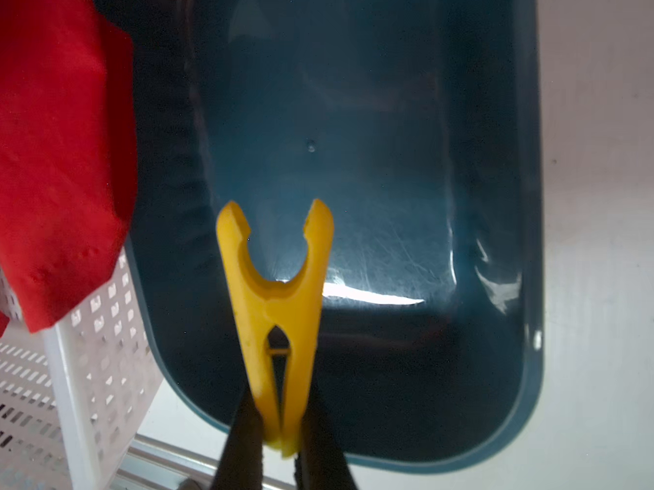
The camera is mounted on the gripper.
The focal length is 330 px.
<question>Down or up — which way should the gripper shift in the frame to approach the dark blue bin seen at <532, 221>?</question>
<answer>Up.</answer>
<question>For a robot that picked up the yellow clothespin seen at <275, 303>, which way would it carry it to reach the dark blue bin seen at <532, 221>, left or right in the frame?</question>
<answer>Right.</answer>
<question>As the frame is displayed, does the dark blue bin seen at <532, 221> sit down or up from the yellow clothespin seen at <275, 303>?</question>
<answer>Up.</answer>
